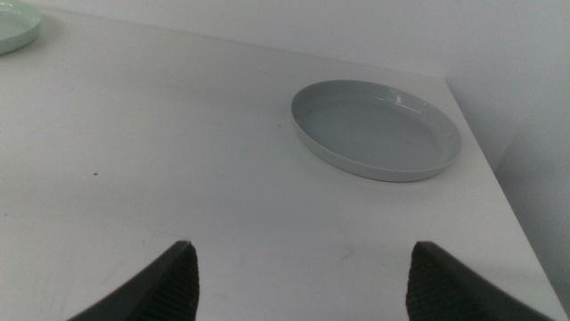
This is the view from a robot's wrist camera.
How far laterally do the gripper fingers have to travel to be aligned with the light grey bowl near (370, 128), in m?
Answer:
right: 0.090 m
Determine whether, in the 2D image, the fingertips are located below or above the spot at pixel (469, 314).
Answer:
above
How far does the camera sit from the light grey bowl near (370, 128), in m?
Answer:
0.452 m
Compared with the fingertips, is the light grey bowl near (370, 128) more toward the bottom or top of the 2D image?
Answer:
top
